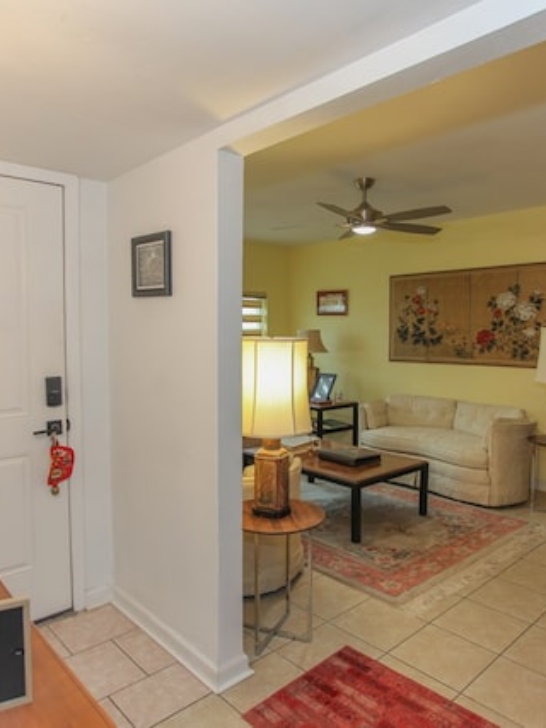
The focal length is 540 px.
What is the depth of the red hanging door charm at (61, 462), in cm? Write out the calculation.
Endpoints: (57, 438), (53, 495)
True size ≈ 27.7 cm
Size in the image = √((57 - 53)² + (495 - 438)²) = 57 px
Depth = focal length × true size / size in the image = 540 × 27.7 / 57 = 262.4 cm
